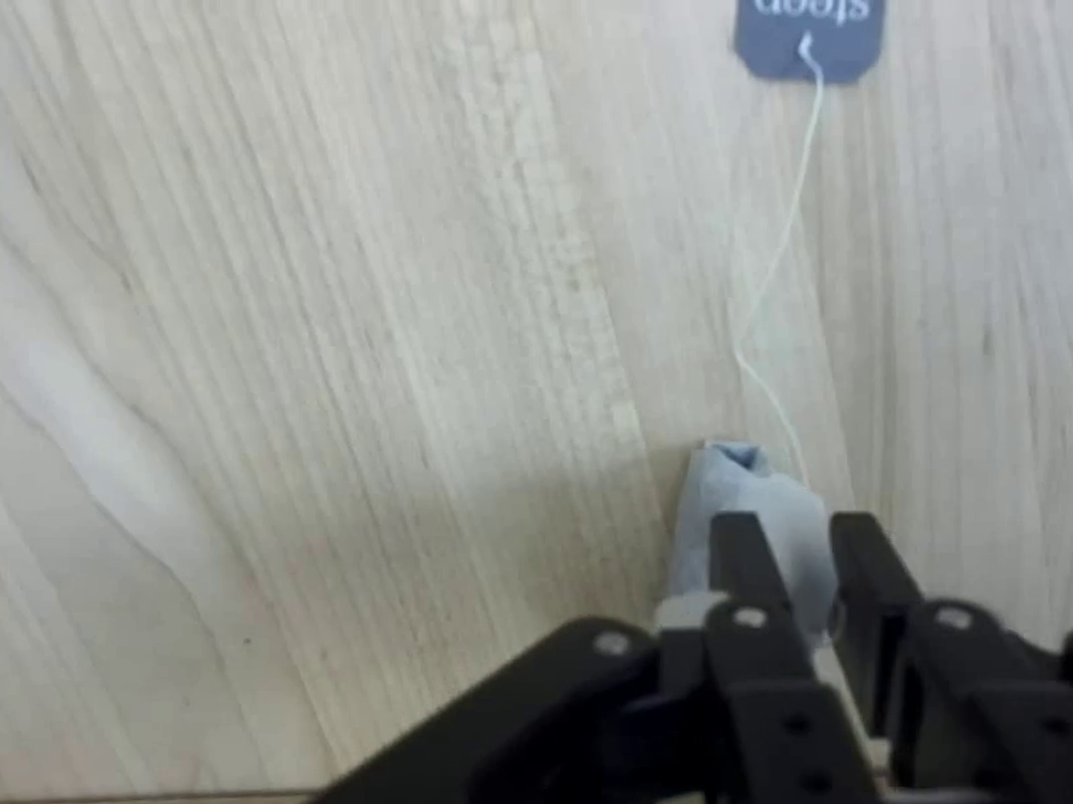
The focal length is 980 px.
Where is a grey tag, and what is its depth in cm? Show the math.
Position in the image: (758, 44)
Edges: (734, 41), (880, 41)
Apparent size = 880 - 734 = 146 px
True size ≈ 2.8 cm
Depth = focal length · true size / apparent size = 980 · 2.8 / 146 = 18.8 cm
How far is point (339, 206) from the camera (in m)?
0.18
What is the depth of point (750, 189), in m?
0.19
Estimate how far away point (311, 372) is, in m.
0.19
